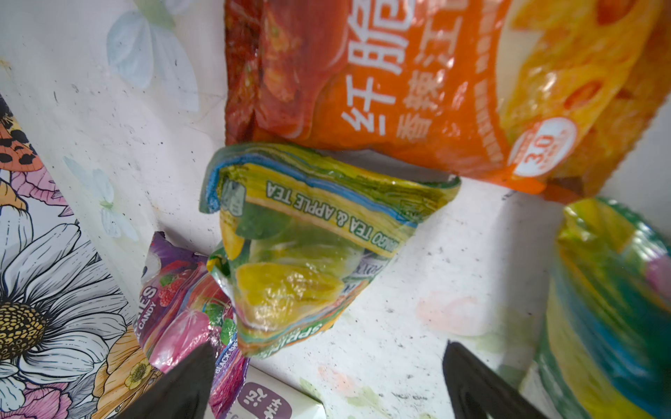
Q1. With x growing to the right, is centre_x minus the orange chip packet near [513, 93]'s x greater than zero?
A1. no

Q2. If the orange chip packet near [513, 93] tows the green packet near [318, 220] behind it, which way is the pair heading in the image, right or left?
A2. right

